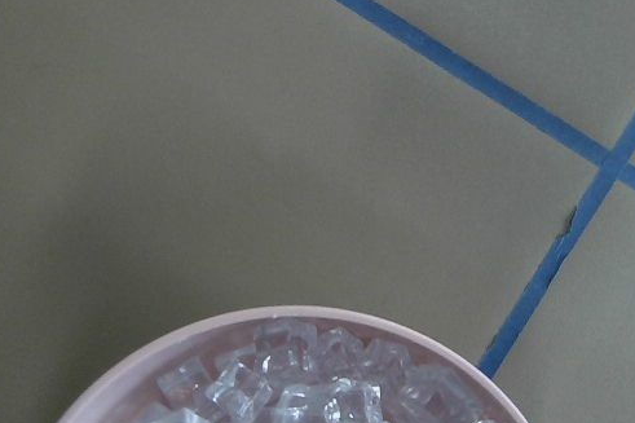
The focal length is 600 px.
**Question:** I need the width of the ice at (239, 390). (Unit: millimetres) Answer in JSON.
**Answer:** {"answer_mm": 22}

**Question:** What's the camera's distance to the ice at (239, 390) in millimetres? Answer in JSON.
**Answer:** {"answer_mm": 247}

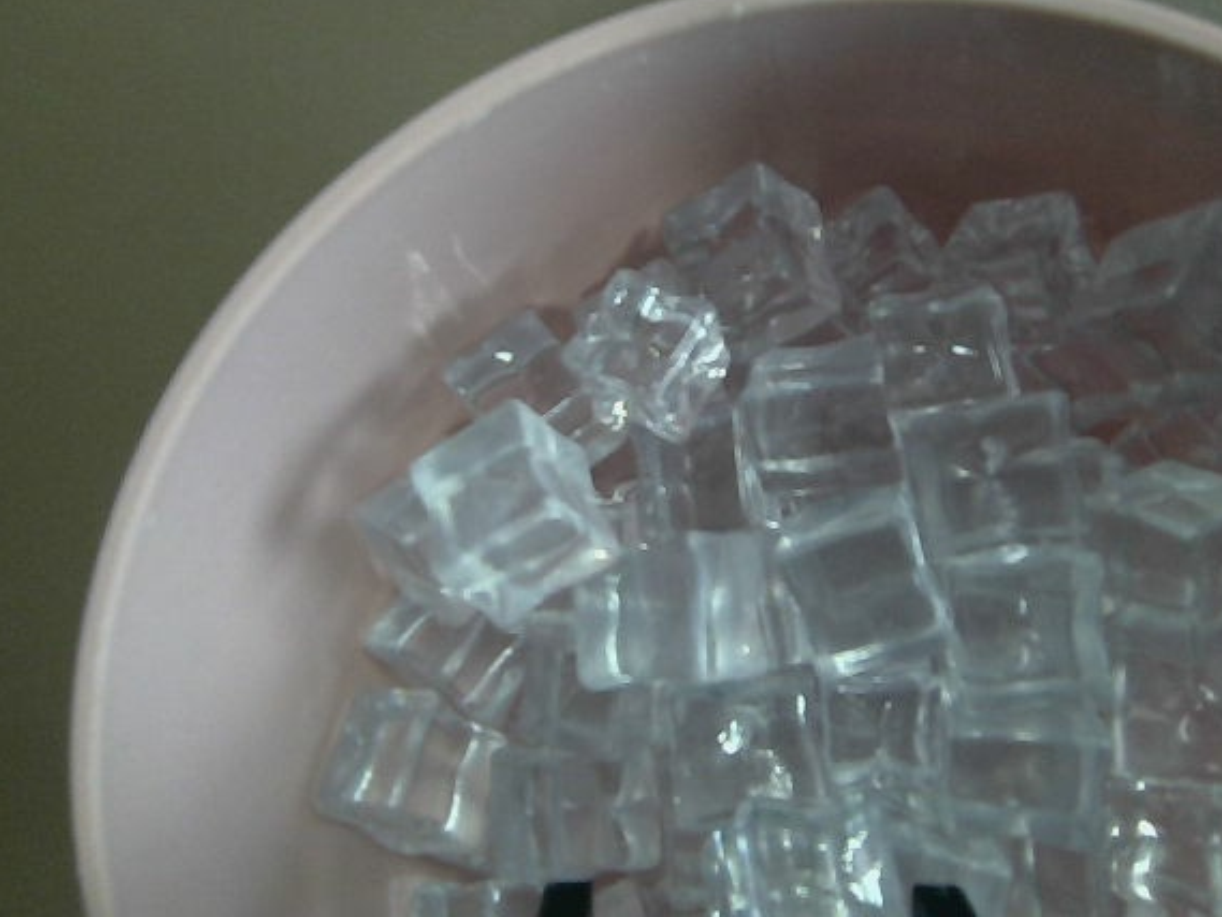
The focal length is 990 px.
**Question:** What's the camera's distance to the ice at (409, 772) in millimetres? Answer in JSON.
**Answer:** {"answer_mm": 173}

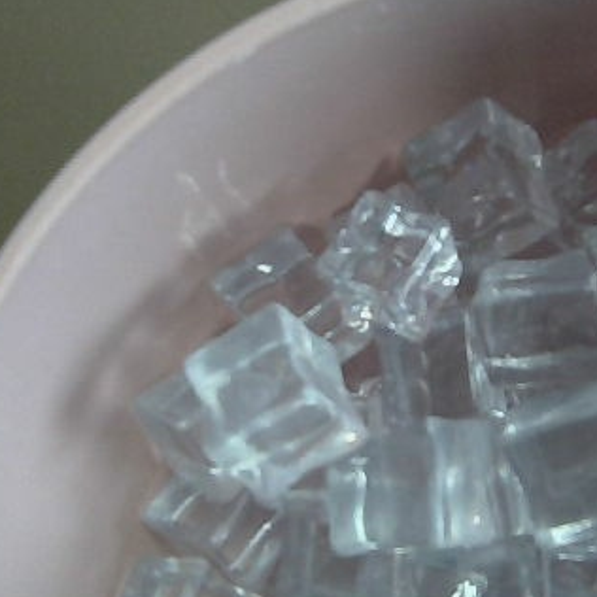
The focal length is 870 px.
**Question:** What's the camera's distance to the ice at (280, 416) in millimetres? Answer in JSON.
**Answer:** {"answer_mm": 146}

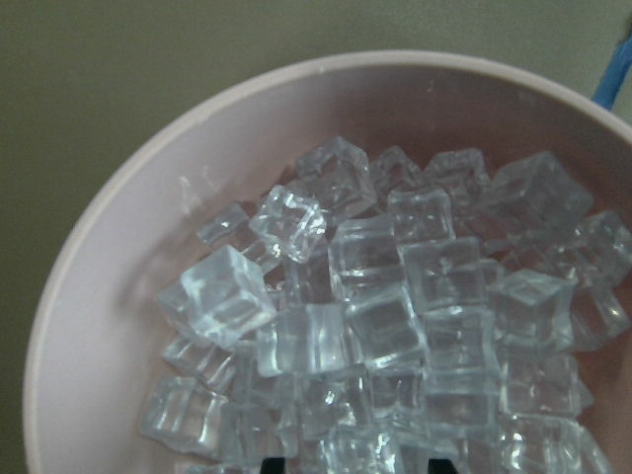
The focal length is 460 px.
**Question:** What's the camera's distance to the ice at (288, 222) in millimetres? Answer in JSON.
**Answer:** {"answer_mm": 156}

